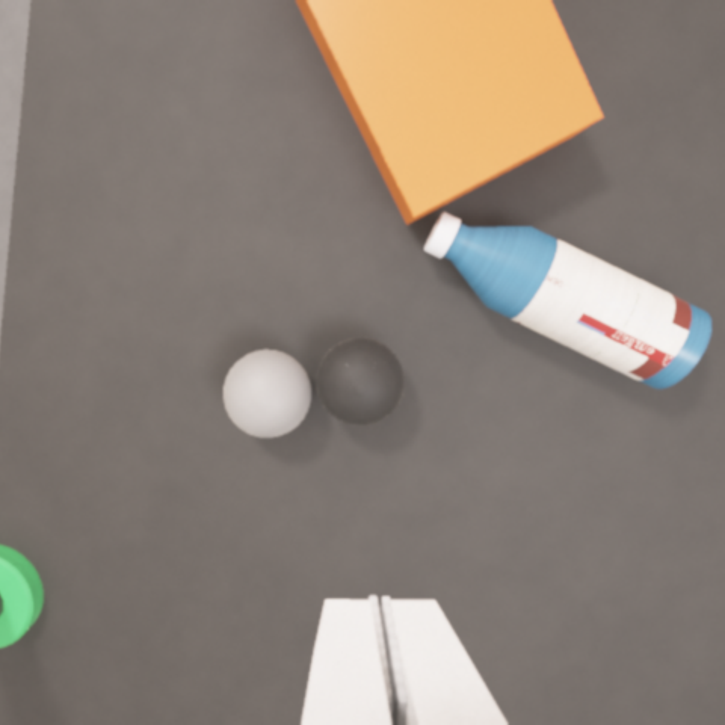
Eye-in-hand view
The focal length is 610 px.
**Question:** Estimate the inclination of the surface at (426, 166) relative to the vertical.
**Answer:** 90°

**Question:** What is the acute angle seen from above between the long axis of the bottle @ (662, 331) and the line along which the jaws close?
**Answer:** 25°

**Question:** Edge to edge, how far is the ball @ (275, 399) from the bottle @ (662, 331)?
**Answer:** 4.9 in

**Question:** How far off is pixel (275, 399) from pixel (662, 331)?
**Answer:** 10.5 in

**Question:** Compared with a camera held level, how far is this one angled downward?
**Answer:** 81°

